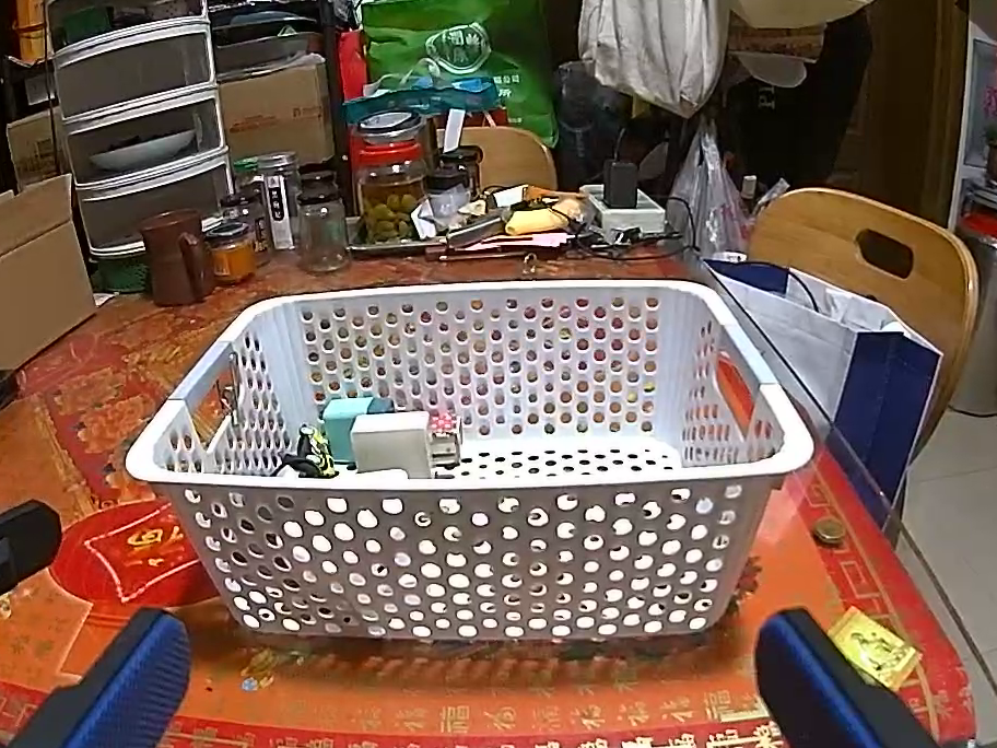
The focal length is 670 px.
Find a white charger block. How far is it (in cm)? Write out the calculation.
Pixel: (398, 437)
Opposite edges: (351, 448), (430, 444)
Size in the image = √((430 - 351)² + (448 - 444)²) = 79 px
Physical size ≈ 5.3 cm
Distance from the camera = focal length × physical size / size in the image = 670 × 5.3 / 79 = 44.9 cm
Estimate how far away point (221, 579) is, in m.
0.322
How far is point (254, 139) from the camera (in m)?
1.229
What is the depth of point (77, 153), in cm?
82.3
